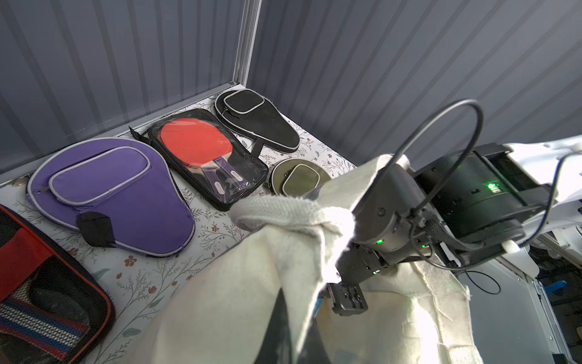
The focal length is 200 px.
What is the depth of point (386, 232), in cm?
16.0
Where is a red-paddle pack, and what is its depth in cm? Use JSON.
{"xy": [201, 149], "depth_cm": 48.5}
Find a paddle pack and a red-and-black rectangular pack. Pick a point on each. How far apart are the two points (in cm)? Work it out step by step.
Paddle pack: pixel (104, 188), depth: about 36.7 cm
Red-and-black rectangular pack: pixel (57, 311), depth: about 26.4 cm
Gap across the image: about 15.0 cm
Depth gap = 36.7 - 26.4 = 10.3 cm
Distance = sqrt(gap across the image^2 + depth gap^2) = sqrt(15.0^2 + 10.3^2) = 18.2 cm
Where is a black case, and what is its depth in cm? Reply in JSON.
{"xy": [251, 168], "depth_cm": 51.0}
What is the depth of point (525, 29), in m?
0.428
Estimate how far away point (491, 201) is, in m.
0.171
